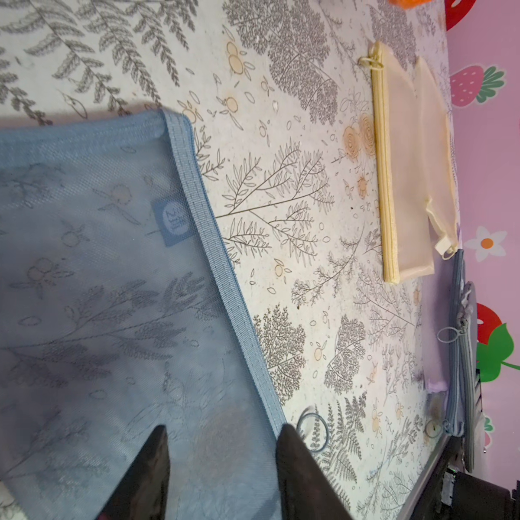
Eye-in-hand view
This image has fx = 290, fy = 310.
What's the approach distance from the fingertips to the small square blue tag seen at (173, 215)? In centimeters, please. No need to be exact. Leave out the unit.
7
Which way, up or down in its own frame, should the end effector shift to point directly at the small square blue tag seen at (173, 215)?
up
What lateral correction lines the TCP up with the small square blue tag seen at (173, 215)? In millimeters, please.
left: 27
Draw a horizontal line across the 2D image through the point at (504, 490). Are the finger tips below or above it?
above
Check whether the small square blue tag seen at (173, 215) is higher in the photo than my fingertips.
yes
